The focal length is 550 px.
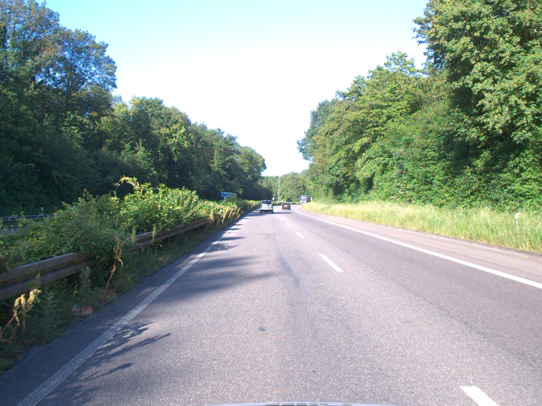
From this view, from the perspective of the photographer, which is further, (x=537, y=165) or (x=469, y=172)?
(x=469, y=172)

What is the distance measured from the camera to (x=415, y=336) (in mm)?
6310

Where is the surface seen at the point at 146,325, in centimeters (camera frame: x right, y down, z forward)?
(-152, 143, 673)

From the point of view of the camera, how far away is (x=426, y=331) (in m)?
6.64

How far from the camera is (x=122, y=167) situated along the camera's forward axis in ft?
252

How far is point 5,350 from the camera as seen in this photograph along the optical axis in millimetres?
5525

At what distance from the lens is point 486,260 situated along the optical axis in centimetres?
1475

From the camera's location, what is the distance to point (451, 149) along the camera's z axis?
35082mm

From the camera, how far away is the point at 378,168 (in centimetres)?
5848

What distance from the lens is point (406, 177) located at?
153ft

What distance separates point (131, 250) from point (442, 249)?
35.6ft

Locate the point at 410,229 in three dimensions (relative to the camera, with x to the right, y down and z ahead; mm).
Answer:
(8016, 1436, 31278)

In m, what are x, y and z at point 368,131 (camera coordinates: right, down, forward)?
(10.80, -7.63, 60.53)

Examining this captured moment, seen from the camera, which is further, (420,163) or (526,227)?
(420,163)

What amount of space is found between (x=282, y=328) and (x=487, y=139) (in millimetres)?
25483

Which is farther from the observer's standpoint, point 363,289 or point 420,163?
point 420,163

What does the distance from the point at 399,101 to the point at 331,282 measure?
186 ft

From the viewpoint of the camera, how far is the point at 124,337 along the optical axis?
20.4 ft

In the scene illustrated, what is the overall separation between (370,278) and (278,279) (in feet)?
6.15

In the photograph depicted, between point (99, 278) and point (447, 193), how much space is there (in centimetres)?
3026

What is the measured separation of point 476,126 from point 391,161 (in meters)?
24.1

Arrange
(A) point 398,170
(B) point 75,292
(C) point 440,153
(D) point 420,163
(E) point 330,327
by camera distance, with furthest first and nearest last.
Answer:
(A) point 398,170
(D) point 420,163
(C) point 440,153
(B) point 75,292
(E) point 330,327

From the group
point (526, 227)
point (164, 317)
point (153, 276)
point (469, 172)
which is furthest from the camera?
point (469, 172)
